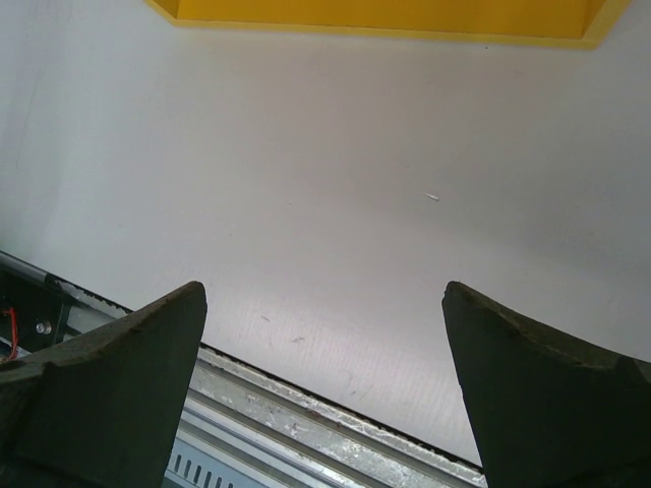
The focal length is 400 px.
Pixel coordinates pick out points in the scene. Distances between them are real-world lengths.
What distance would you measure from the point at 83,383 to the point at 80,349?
1.3cm

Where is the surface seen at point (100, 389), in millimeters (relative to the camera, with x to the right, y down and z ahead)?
(-47, 30, 80)

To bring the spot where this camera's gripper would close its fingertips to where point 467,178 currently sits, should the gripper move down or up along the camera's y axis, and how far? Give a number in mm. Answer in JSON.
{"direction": "up", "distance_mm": 65}

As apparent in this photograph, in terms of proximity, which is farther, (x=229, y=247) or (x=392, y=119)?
(x=229, y=247)

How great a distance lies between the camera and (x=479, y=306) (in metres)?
0.115

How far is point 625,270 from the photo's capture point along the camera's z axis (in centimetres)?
26.0

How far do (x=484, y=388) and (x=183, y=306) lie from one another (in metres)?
0.093

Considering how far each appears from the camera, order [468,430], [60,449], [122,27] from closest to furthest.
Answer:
[60,449] → [468,430] → [122,27]

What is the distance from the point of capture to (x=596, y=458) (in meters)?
0.067

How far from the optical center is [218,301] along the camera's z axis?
0.350m

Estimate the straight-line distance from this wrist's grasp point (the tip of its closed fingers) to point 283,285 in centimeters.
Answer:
18.7

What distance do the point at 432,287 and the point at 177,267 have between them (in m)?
0.226

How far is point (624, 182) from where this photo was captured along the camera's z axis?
26.0 cm

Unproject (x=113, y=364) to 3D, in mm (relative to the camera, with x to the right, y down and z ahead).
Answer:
(-46, 26, 85)

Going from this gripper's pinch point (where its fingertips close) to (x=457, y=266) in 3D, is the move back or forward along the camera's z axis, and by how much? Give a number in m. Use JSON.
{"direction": "forward", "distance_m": 0.142}

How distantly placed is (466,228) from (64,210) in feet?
1.278

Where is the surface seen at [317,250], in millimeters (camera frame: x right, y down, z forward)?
(-9, 6, 323)

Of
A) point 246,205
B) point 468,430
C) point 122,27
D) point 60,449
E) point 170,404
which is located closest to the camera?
point 60,449

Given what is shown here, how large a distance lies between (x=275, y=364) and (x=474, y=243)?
0.188 m

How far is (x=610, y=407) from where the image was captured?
0.061 metres

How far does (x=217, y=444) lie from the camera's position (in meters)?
0.347

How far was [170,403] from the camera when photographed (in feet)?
0.377

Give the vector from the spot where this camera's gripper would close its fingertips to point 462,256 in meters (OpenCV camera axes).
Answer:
(0.100, -0.007, 0.141)

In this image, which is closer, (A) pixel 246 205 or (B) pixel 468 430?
(B) pixel 468 430

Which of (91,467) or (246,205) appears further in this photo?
(246,205)

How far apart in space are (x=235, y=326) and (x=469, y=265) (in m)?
0.200

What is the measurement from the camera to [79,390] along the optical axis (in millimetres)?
73
